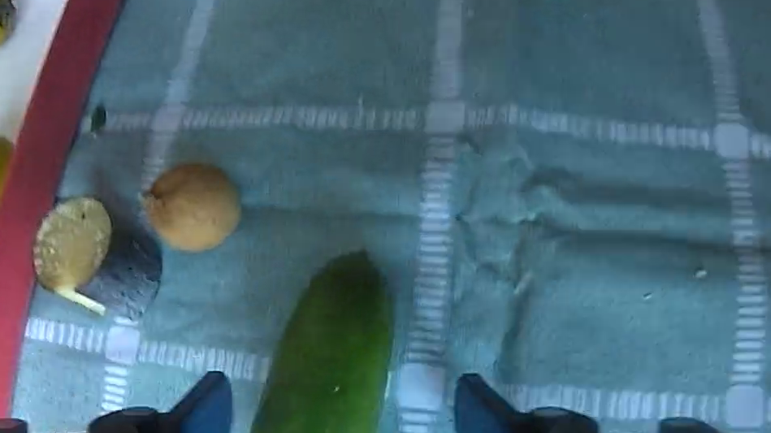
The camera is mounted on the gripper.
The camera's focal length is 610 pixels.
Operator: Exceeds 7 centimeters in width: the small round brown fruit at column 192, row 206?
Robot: No
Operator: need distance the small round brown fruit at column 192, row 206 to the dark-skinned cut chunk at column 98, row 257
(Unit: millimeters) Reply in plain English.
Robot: Straight-line distance, the small round brown fruit at column 192, row 206 to the dark-skinned cut chunk at column 98, row 257: 34 millimeters.
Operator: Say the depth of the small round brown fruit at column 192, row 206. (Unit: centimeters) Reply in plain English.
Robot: From the viewpoint of this photo, the small round brown fruit at column 192, row 206 is 18.6 centimeters away.
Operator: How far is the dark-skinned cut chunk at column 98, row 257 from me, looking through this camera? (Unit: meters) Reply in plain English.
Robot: From the lens, the dark-skinned cut chunk at column 98, row 257 is about 0.177 meters away.
